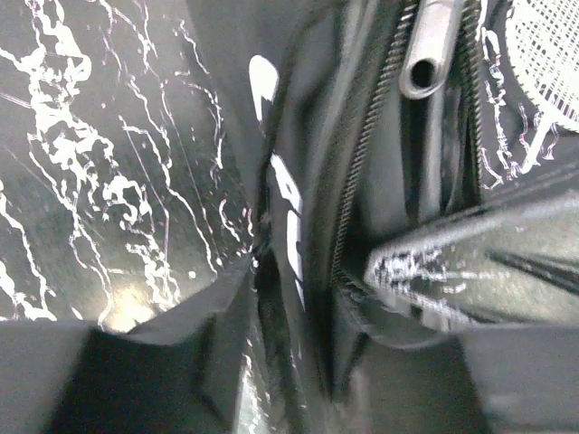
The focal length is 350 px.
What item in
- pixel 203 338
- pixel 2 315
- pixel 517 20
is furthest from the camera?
pixel 517 20

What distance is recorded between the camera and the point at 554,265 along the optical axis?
86mm

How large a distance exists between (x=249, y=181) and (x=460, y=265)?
25.9 centimetres

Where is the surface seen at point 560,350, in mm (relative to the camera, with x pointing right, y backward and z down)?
(25, -33, 12)

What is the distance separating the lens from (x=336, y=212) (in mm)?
97

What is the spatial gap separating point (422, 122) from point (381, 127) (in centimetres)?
1.0

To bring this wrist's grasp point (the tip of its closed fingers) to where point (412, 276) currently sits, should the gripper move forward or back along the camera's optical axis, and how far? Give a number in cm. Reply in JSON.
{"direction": "back", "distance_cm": 4.6}

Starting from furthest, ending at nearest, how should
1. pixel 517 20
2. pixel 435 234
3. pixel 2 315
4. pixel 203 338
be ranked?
pixel 517 20 > pixel 2 315 > pixel 435 234 > pixel 203 338

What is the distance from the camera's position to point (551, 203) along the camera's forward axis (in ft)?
0.26

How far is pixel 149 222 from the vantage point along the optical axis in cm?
31.8

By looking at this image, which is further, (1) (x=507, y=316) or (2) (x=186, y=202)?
(2) (x=186, y=202)

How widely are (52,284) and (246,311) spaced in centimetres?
25.5

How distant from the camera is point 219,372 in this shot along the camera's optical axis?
0.09 meters

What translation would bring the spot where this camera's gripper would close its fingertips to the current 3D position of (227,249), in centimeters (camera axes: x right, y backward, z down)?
(-5.7, -18.1, 0.8)

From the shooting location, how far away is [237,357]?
0.11m

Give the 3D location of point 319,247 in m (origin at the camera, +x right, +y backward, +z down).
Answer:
(0.009, -0.105, 0.008)

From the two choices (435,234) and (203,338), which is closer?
(203,338)

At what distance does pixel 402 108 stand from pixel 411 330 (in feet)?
0.17

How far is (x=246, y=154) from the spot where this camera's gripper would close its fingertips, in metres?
0.20

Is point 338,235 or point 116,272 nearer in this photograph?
point 338,235

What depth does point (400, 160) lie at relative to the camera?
0.09m

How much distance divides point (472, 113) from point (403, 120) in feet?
0.05

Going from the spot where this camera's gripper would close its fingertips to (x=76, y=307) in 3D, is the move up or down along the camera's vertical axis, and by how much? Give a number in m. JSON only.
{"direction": "down", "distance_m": 0.057}

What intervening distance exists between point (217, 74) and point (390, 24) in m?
0.29

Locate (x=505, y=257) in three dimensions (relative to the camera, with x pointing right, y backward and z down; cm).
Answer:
(5.5, -9.0, 0.9)

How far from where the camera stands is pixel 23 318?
29.6 centimetres

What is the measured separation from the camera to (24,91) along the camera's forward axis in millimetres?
301
